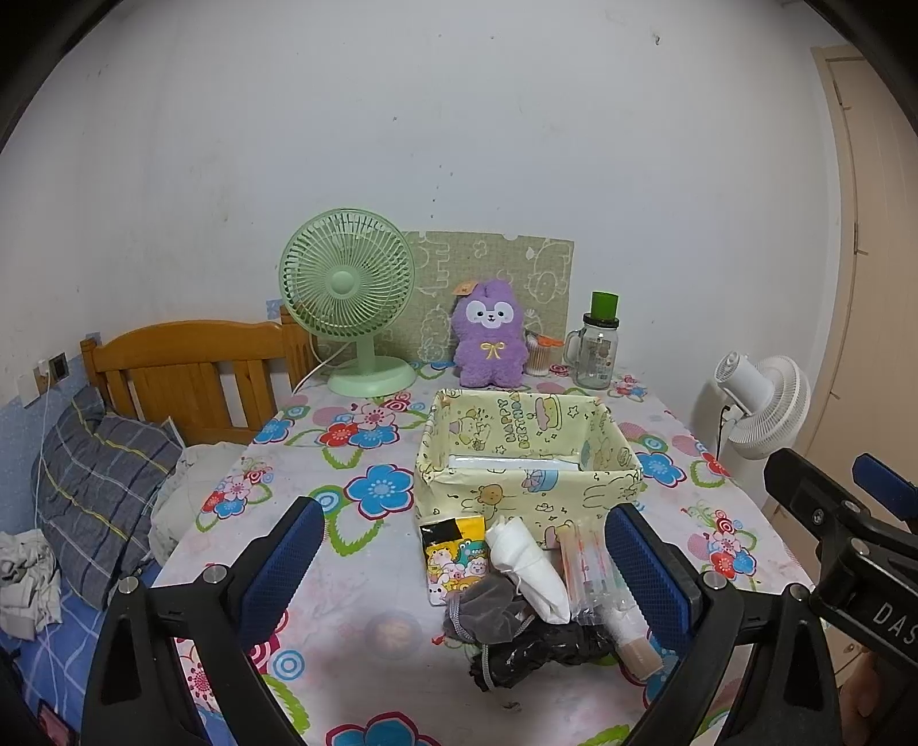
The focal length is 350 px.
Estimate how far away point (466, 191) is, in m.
0.63
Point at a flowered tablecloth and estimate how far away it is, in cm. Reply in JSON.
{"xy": [355, 578], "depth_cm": 27.9}
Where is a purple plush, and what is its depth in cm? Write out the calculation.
Position in the image: (491, 336)
Edge pixels: (454, 336), (524, 333)
Size in pixels = √((524 - 454)² + (336 - 333)²) = 70 px
Real size ≈ 13.4 cm
Distance from the camera = focal length · real size / size in pixels = 350 · 13.4 / 70 = 67.0 cm
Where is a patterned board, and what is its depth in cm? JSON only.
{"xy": [516, 271], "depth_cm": 70.5}
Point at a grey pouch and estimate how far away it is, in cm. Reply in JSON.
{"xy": [489, 613], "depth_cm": 20.7}
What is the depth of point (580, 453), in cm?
41.9
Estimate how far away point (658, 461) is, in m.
0.45
